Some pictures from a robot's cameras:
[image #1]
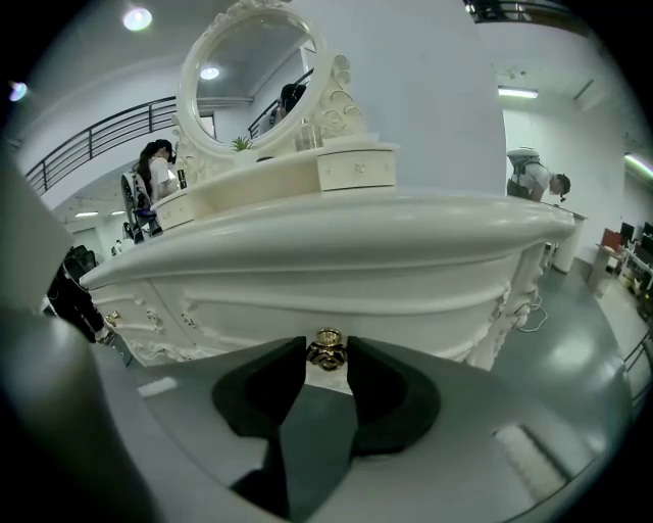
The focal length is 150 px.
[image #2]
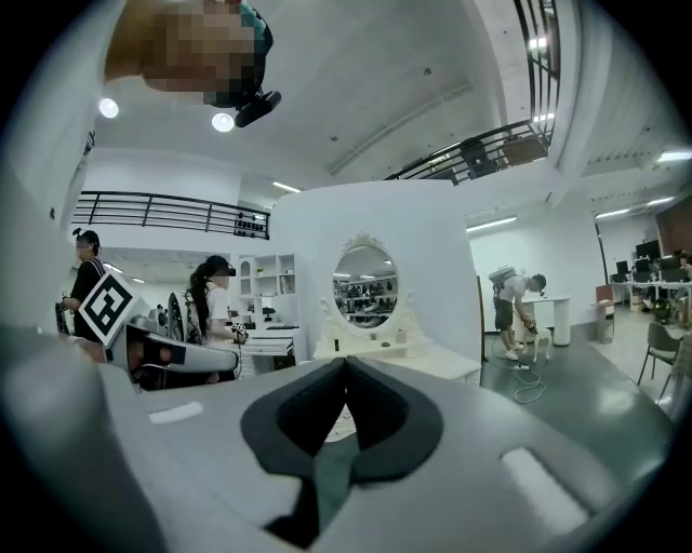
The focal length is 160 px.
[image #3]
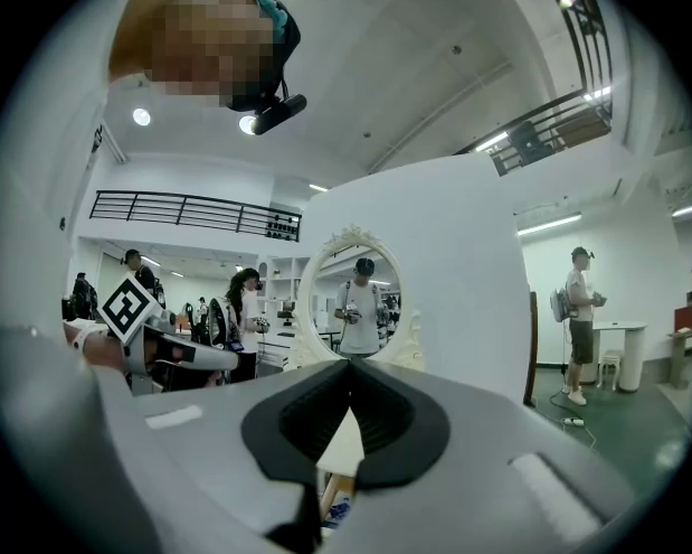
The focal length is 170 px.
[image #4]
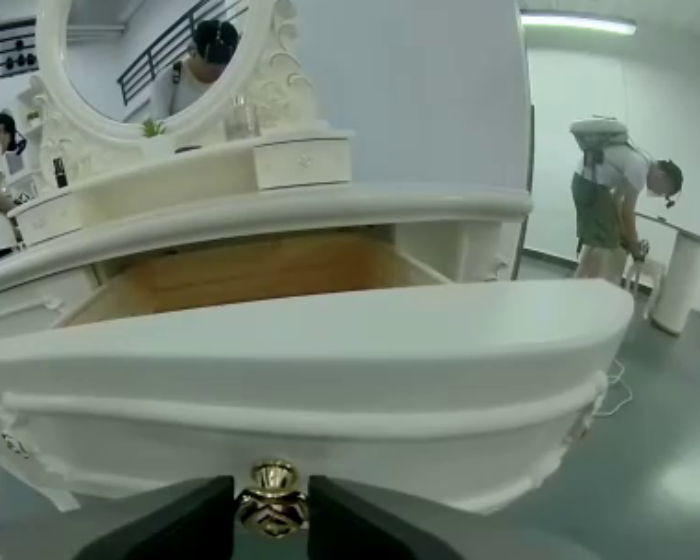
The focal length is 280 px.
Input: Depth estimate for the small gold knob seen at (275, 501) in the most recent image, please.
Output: 8.0 centimeters.
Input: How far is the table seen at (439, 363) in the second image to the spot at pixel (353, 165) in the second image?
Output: 599.8 centimeters.
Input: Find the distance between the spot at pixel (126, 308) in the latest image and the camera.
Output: 22.5 centimeters.
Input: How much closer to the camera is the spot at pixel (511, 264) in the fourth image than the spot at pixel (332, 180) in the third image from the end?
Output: 507.2 centimeters.
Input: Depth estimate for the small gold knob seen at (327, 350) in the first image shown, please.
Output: 9.4 centimeters.
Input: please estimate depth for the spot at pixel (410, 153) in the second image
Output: 450.0 centimeters.
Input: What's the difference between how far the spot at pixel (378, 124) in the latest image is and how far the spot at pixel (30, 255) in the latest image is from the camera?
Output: 47.5 centimeters.
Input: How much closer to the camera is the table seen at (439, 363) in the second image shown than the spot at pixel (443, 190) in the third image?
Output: 12.4 centimeters.
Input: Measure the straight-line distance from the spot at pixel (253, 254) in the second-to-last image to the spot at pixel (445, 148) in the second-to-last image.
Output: 601.6 centimeters.
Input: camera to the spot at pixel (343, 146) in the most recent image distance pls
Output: 50.6 centimeters.
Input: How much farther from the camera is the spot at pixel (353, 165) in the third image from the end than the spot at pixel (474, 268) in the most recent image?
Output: 463.6 centimeters.
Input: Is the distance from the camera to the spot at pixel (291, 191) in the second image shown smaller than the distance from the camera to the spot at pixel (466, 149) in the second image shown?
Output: No.
